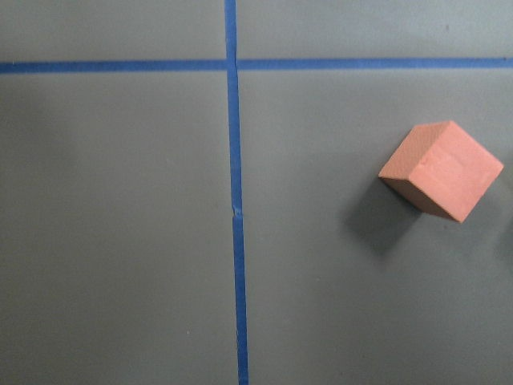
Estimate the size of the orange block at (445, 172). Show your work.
Actual span ≈ 8.3 cm
Edge pixels: (404, 139), (479, 200)
Span in the image = sqrt((479 - 404)^2 + (200 - 139)^2) = 97 px
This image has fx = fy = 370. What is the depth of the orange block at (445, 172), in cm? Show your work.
Distance from the camera = focal length * actual span / span in the image = 370 * 8.3 / 97 = 31.7 cm
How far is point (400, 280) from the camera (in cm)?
37.1
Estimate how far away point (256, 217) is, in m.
0.352
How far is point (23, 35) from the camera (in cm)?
31.6
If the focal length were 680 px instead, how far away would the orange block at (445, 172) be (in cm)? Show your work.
Distance from the camera = focal length * actual span / span in the image = 680 * 8.3 / 97 = 58.2 cm
